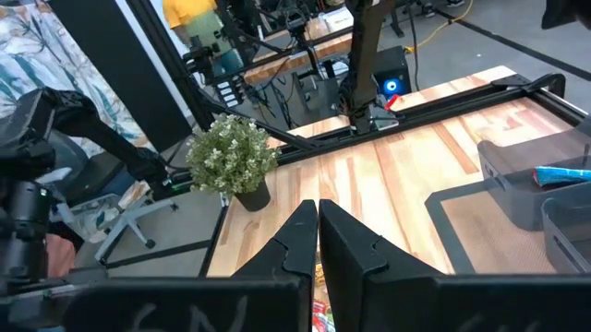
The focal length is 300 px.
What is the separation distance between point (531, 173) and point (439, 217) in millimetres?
167

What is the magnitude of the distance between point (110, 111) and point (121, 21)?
2.855 feet

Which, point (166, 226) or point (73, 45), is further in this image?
point (73, 45)

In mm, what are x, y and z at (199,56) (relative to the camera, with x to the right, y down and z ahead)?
(-568, -650, 1823)

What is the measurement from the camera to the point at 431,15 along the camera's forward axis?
4.263 metres

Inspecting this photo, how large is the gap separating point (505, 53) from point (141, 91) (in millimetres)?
3568

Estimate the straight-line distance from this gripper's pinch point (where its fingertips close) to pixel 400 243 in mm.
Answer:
424

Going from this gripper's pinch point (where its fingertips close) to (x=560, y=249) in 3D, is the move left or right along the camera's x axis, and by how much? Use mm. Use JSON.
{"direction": "right", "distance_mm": 292}

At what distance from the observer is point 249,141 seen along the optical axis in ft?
1.927

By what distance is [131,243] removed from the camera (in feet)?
7.576

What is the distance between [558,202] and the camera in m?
0.361

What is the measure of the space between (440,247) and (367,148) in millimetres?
324

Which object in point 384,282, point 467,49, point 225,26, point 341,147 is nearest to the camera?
point 384,282

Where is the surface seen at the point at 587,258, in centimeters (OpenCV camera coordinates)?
(36.4, 11.8, 36.8)

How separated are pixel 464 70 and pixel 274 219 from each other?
2.773 m

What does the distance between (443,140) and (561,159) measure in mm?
200

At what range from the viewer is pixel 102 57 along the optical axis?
9.578 ft

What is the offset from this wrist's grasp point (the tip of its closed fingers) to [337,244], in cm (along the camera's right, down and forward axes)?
(0.1, 0.3, -3.0)

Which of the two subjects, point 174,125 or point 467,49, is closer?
point 467,49

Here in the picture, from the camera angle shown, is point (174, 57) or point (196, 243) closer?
point (174, 57)

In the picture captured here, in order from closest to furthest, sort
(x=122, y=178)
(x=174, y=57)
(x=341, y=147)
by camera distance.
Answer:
(x=174, y=57)
(x=341, y=147)
(x=122, y=178)

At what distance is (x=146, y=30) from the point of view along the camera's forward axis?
60.7cm

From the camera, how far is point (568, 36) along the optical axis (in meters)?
2.559

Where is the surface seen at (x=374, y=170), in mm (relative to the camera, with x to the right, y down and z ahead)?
(177, 15, 654)

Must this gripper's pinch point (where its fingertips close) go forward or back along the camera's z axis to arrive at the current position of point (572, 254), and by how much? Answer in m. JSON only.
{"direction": "forward", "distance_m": 0.205}

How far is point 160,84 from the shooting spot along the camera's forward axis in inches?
126.36

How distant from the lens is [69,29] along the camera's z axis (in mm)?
2736
